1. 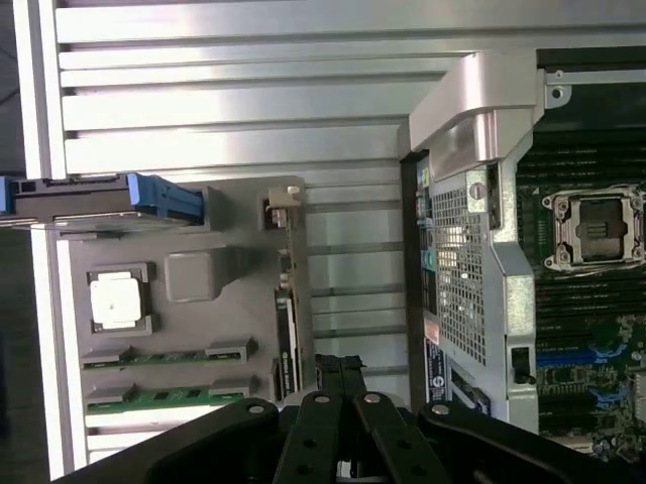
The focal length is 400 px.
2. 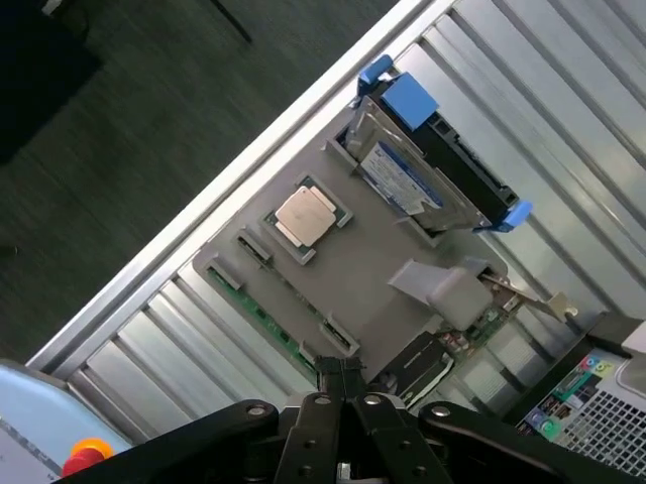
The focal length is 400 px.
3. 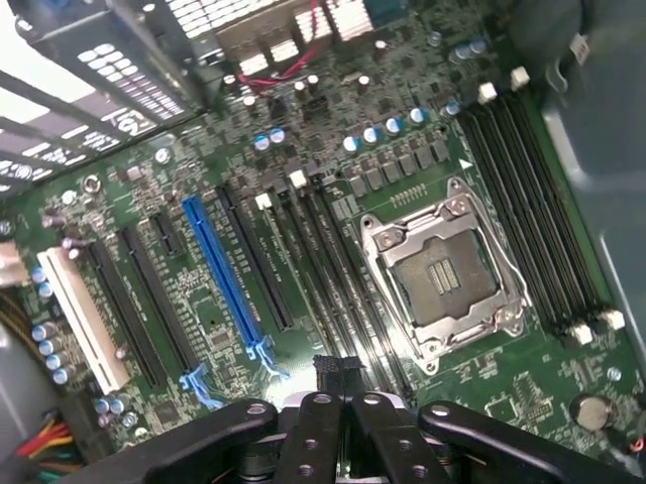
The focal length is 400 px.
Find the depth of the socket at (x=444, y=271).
approx. 233 mm

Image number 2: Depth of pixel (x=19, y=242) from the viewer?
approx. 1194 mm

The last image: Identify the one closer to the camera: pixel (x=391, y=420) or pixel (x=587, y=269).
pixel (x=391, y=420)

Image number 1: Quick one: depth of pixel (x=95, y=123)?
approx. 366 mm

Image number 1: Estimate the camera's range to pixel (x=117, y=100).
approx. 366 mm

